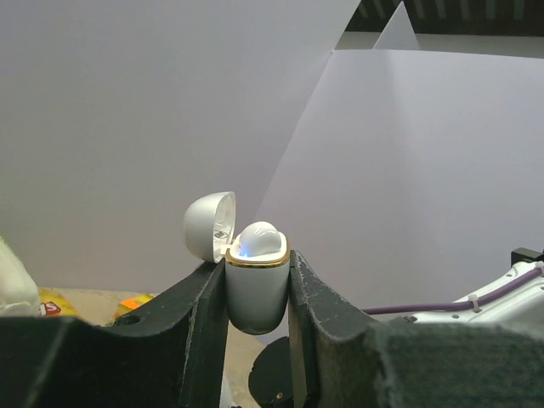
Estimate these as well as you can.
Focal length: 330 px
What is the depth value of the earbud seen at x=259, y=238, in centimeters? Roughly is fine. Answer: The depth is 11 cm.
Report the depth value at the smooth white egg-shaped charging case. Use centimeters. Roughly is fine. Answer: Around 11 cm.
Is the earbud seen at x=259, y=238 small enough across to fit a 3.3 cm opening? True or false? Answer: true
